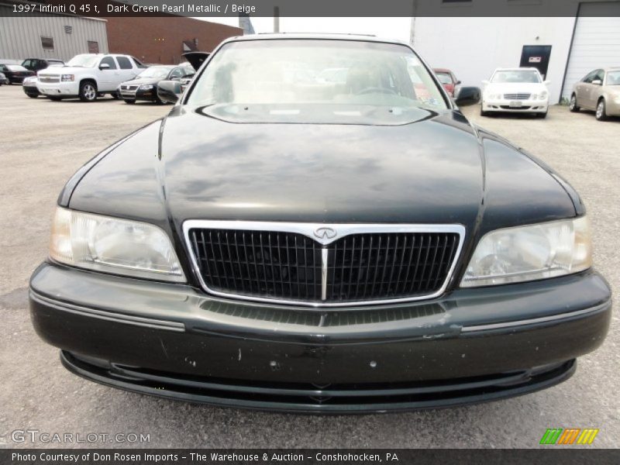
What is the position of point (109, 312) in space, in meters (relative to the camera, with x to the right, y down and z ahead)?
(-0.62, 0.25, 1.43)

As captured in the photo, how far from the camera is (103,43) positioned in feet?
118

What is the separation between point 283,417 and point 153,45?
159ft

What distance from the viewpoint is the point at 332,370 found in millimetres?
1377

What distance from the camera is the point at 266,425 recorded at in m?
1.82

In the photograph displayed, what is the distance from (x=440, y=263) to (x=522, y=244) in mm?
312

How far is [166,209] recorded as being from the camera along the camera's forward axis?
1.49 meters

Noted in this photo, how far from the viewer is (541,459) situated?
1.68 metres

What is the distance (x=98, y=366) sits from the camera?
5.22 ft

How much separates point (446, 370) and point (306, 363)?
0.43 m

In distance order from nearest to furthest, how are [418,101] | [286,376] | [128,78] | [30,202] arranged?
[286,376], [418,101], [30,202], [128,78]

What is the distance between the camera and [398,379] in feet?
4.63

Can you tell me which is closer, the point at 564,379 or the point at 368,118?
the point at 564,379

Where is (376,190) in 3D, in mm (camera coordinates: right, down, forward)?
(214, -136, 1486)

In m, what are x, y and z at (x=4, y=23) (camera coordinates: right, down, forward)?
(-20.31, -13.88, 30.58)

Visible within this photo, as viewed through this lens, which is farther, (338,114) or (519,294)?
(338,114)

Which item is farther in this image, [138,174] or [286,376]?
[138,174]

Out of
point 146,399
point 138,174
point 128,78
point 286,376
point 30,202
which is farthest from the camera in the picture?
point 128,78

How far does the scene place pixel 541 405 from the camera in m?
1.94

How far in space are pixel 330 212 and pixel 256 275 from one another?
1.00 ft

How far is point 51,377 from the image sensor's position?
210 cm

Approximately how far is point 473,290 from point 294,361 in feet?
2.02

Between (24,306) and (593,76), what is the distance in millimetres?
16697
